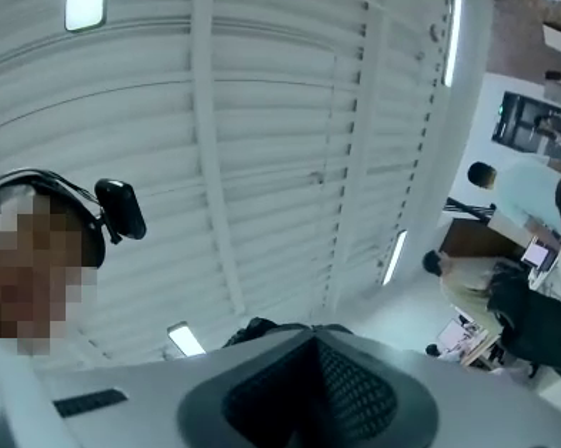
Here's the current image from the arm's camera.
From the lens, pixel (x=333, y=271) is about 329 cm away.
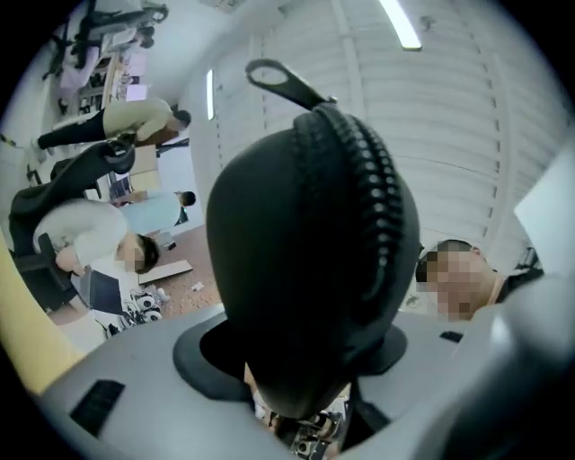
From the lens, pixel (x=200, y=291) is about 314 cm away.
